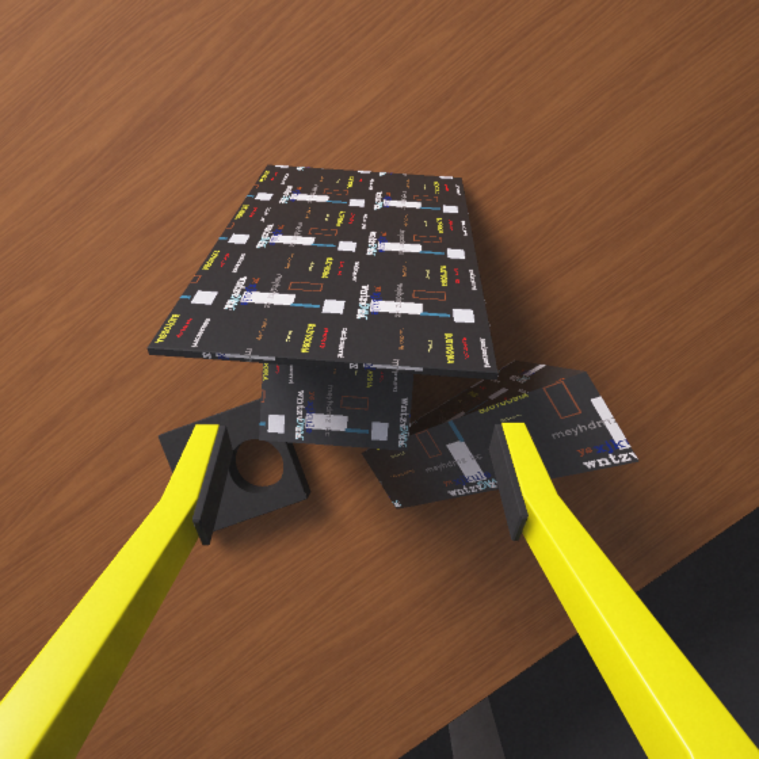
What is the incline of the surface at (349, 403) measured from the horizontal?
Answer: ~0°
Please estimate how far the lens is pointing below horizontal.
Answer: ~85°
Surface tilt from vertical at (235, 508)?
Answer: ~90°
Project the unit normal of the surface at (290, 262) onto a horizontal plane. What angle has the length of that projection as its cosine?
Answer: ~37°
